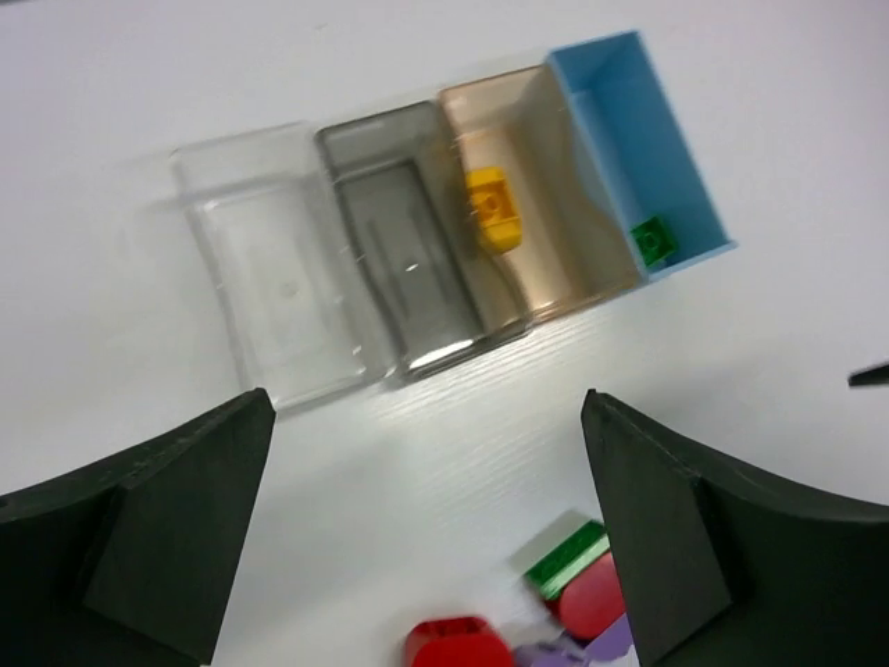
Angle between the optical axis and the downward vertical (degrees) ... 15
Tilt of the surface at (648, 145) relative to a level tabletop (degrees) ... 89
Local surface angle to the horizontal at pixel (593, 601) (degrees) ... 1
